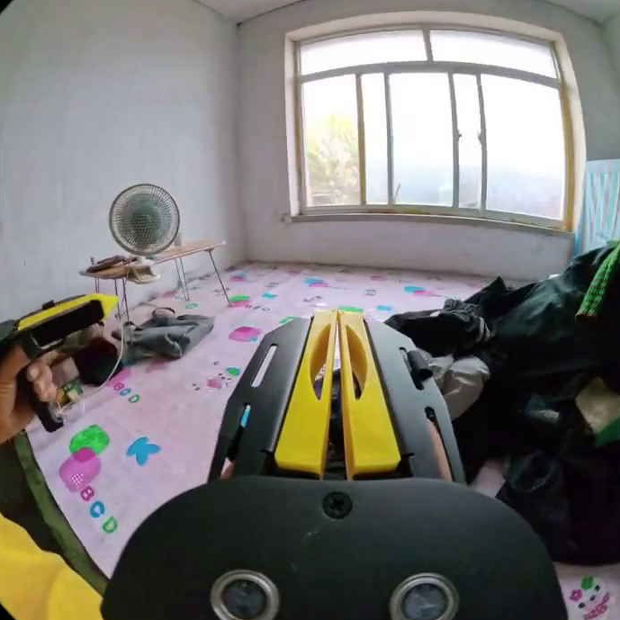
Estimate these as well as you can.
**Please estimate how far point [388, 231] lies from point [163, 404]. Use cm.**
about 190.5 centimetres

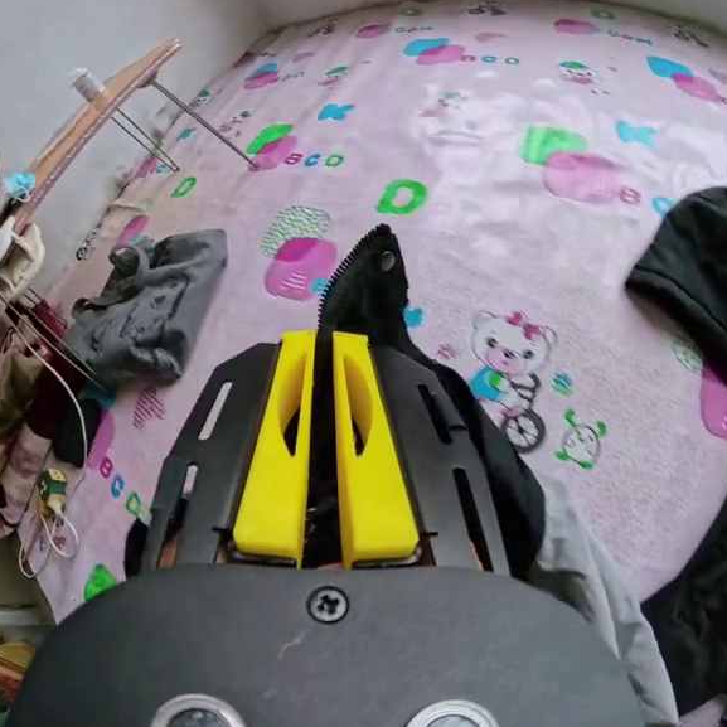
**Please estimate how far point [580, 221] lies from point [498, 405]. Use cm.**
about 31.3 centimetres

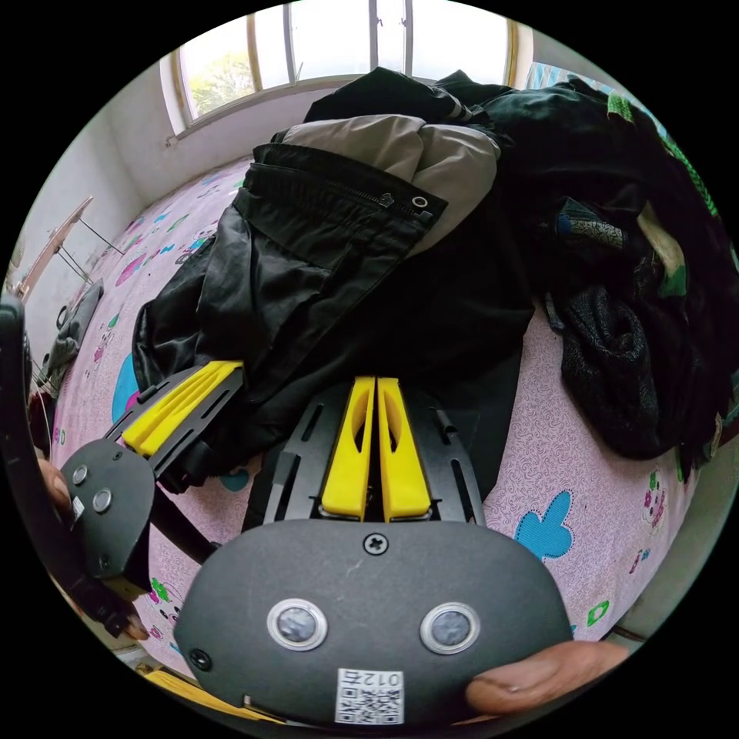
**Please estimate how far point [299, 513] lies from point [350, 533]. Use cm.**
about 1.9 centimetres

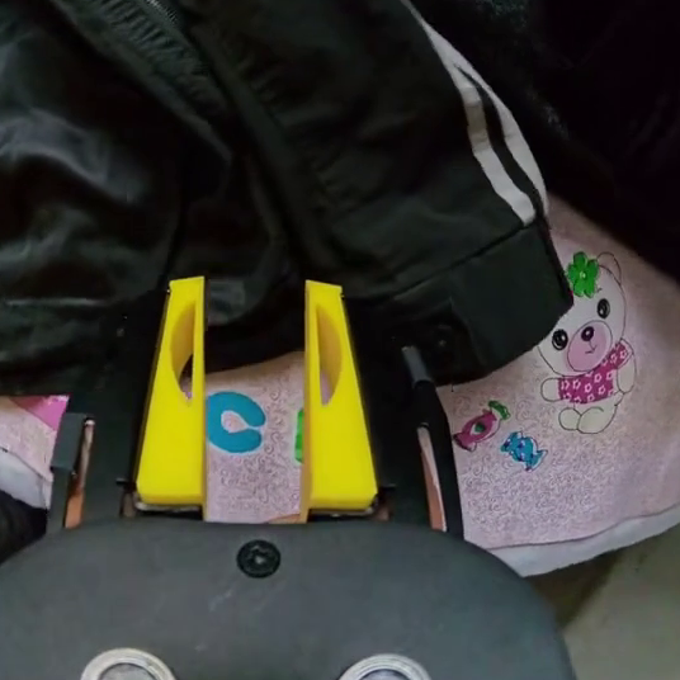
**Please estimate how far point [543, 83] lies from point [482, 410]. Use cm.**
about 22.2 centimetres

